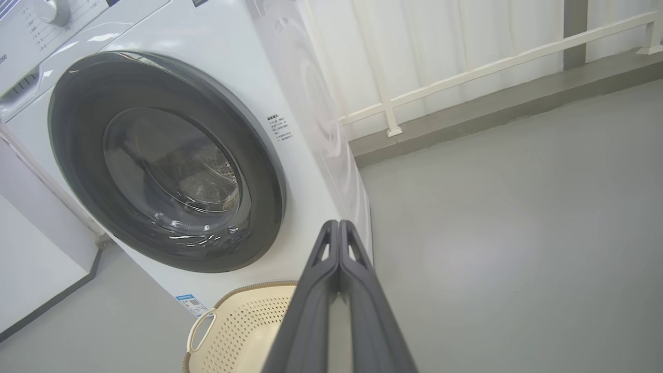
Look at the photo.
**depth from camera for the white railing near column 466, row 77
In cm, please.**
120.8 centimetres or so.

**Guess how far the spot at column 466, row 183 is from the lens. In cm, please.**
Depth: 92.3 centimetres.

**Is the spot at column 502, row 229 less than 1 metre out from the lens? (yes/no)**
yes

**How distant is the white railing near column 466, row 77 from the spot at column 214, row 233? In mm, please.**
~1308 millimetres

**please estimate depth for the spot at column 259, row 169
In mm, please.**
About 466 millimetres.

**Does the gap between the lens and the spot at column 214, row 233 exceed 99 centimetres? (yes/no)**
no

